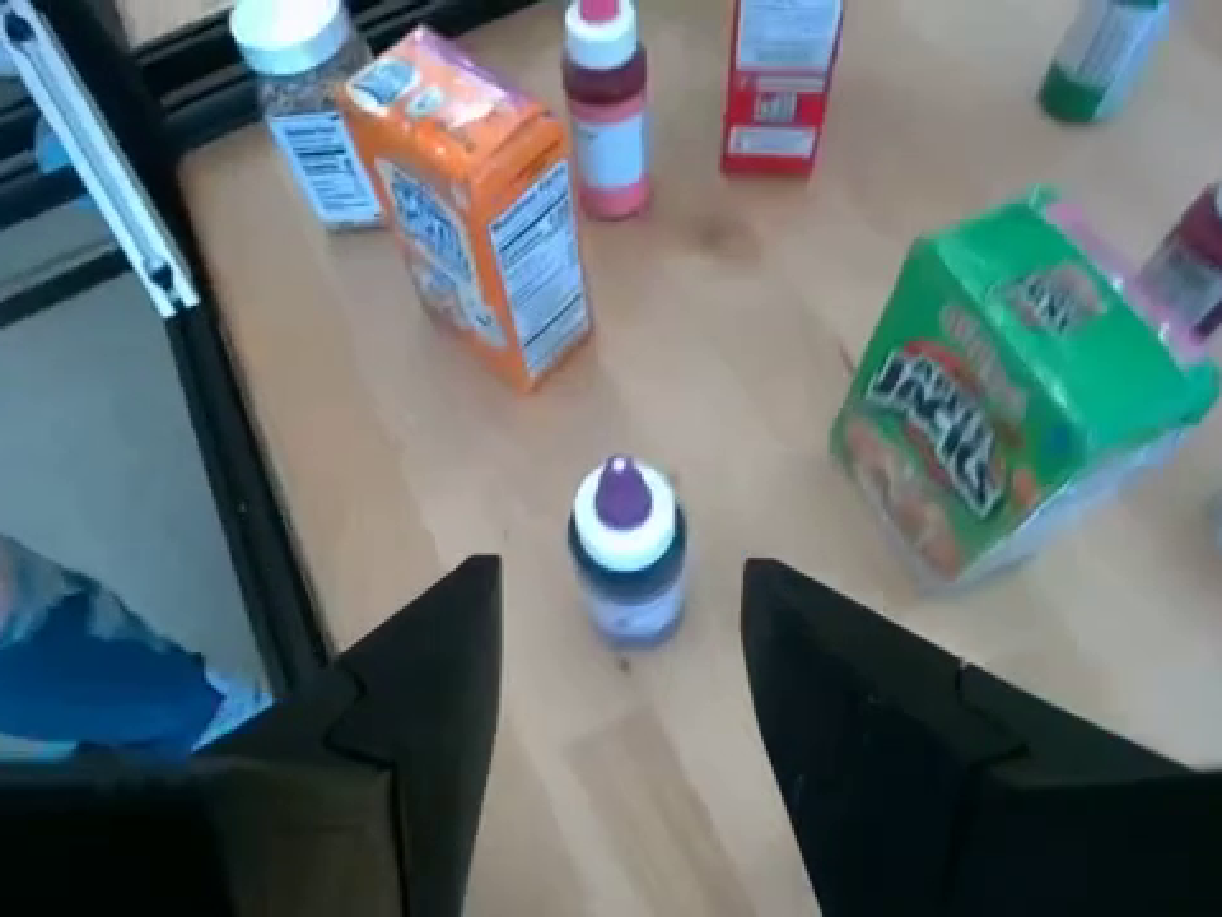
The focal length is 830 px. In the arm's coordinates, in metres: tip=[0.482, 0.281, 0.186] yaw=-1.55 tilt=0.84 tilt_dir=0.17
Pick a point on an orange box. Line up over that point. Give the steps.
Orange box: at (495, 207)
Spot straight below the gripper: (680, 764)
Error right in the picture ≈ -0.043 m
Error up in the picture ≈ 0.152 m
Picture right, in the arm's axes = (cos(yaw), sin(yaw)) = (cos(-1.55), sin(-1.55)) = (0.021, -1.000)
Picture up, in the arm's axes = (-sin(yaw), cos(yaw)) = (1.000, 0.021)
Move = error right × picture right + error up × picture up = -0.043 × (0.021, -1.000) + 0.152 × (1.000, 0.021) = (0.151, 0.046) m
Goal = tip + move = (0.482, 0.281) + (0.151, 0.046) = (0.633, 0.327) m
Length of the move = √(0.151² + 0.046²) = 0.158 m
Lined up before the move (within 0.02 m)? 0.158 ≥ 0.02, so no
